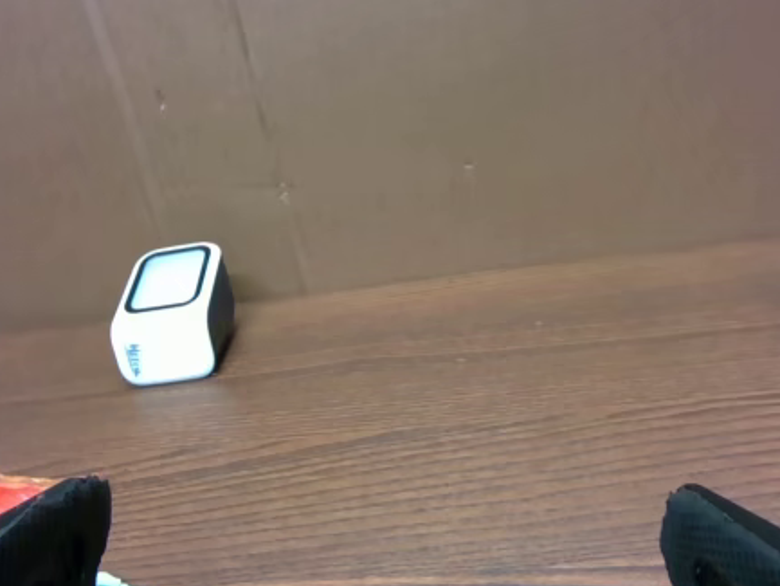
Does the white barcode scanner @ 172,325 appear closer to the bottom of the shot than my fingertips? No.
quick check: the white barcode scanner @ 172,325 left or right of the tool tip It's left for the white barcode scanner @ 172,325.
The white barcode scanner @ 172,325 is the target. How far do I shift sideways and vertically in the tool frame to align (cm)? The gripper should go 18.7 centimetres to the left and 16.0 centimetres down.
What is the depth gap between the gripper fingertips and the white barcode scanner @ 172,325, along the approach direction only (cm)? Approx. 37.5 centimetres.
